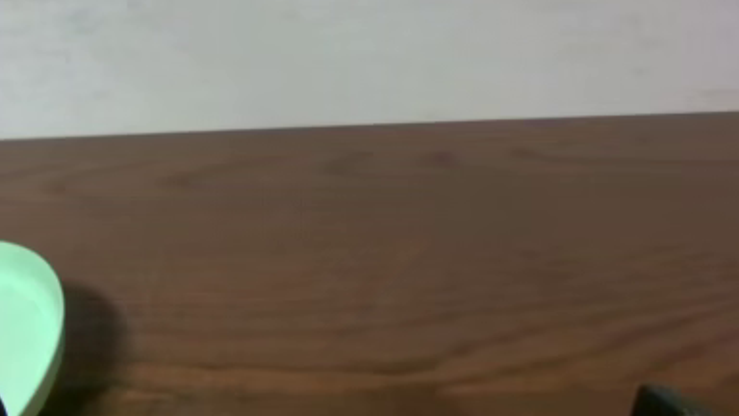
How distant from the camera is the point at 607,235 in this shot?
1.472 ft

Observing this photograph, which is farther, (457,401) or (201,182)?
(201,182)

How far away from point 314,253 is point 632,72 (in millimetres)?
369

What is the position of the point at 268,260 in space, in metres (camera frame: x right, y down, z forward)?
(-0.070, 0.036, 0.422)

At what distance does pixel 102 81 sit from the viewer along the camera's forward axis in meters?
0.576

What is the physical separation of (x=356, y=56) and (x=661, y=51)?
279 mm

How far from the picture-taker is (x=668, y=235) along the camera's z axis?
0.449m

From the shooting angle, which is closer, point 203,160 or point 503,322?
point 503,322

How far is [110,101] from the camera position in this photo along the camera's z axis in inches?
23.03

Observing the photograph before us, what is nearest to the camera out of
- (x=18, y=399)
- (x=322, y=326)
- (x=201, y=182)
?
(x=18, y=399)

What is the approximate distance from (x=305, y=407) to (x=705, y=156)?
0.421 meters

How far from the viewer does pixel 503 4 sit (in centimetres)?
57.0

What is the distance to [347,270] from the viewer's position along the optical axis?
1.357 ft

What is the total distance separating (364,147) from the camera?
0.575 m

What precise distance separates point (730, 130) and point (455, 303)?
37.2 cm

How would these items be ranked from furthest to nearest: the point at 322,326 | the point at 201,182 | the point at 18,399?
the point at 201,182 > the point at 322,326 > the point at 18,399

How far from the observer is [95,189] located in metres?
0.508

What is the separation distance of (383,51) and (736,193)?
307 millimetres

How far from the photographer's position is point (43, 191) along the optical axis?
19.88 inches

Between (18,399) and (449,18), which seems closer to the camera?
(18,399)

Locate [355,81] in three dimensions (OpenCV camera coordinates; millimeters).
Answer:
(-15, -119, 595)

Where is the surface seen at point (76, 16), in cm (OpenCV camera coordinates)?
(-26.7, -17.5, 54.4)

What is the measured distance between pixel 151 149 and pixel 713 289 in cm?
46.2
